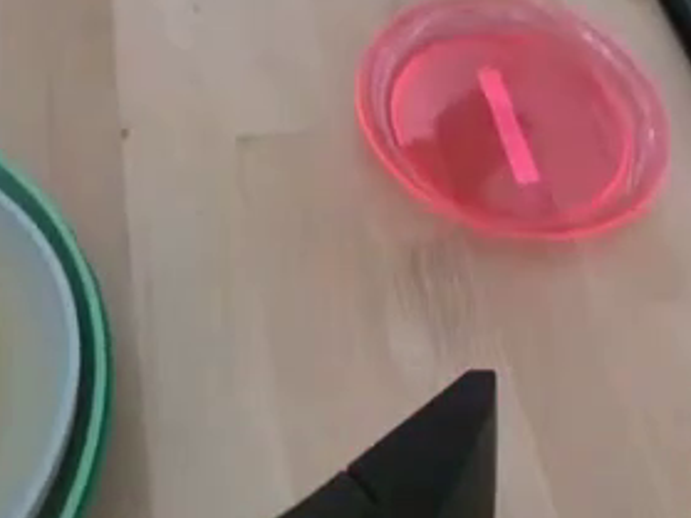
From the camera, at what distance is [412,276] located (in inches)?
13.65

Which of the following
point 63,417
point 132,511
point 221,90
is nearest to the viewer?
point 63,417

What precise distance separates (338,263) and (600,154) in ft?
0.476

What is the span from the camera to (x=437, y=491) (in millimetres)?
70

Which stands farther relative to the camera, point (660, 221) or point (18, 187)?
point (660, 221)

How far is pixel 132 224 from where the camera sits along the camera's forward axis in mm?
351

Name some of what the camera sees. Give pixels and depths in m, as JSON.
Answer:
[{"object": "pale plate", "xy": [21, 283], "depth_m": 0.282}, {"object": "pink-red plate", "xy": [513, 117], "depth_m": 0.396}]

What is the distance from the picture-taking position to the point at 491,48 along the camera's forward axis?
1.377 ft

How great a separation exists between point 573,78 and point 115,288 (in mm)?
246

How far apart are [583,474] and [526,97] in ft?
0.642

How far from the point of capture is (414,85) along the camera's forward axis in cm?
40.2

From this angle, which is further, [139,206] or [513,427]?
[139,206]

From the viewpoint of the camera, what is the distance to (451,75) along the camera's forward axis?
16.03 inches

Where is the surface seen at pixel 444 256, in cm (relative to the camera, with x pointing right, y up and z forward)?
(4.4, 0.1, 35.3)

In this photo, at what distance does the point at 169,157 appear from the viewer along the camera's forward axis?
37.1cm

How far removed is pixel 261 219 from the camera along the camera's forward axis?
14.05 inches

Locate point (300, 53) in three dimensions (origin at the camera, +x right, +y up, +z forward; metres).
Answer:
(-0.020, 0.101, 0.409)

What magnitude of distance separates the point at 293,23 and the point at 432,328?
0.594ft
